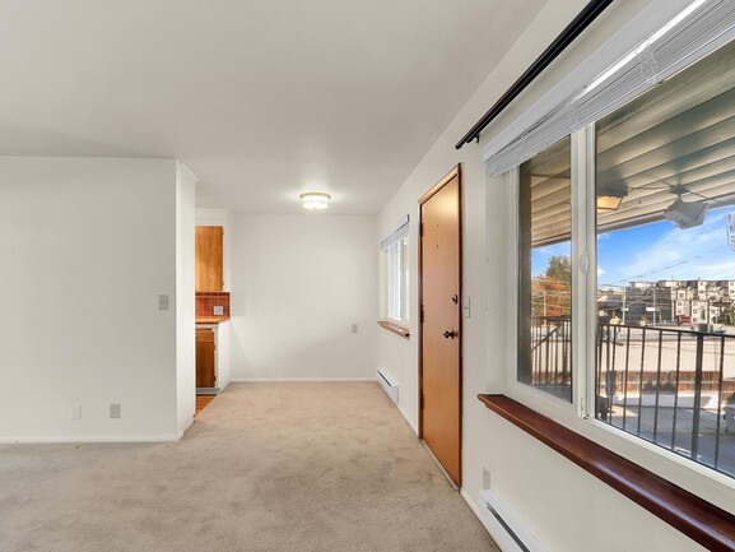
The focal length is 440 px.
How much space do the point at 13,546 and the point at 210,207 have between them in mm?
4200

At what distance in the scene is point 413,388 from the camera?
158 inches

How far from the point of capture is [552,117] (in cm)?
163

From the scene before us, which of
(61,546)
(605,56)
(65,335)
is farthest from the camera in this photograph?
(65,335)

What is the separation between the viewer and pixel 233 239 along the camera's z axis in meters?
6.14

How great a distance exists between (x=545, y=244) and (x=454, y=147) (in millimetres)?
1117

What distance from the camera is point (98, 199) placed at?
3.66 meters

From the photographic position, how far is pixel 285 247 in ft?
20.4

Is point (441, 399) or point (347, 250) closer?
point (441, 399)

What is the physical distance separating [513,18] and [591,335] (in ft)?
4.15

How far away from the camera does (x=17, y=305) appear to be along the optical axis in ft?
11.8

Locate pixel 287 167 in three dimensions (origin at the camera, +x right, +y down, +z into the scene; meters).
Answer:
(-0.71, -0.95, 3.87)

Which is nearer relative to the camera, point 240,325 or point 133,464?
point 133,464

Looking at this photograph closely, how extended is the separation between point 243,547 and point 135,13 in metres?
2.41

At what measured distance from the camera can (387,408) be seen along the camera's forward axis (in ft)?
15.4

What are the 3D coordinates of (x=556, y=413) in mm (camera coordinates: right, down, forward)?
(761, 556, 1796)

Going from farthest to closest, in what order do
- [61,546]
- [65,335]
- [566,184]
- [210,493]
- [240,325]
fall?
[240,325] > [65,335] > [210,493] > [61,546] > [566,184]

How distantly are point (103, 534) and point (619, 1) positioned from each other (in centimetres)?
315

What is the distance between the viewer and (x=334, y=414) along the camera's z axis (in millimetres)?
4465

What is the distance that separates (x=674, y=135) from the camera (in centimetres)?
126

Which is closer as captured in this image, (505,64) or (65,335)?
(505,64)

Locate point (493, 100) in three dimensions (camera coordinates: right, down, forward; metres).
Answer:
(0.62, -0.86, 2.17)

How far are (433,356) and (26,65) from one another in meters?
2.94
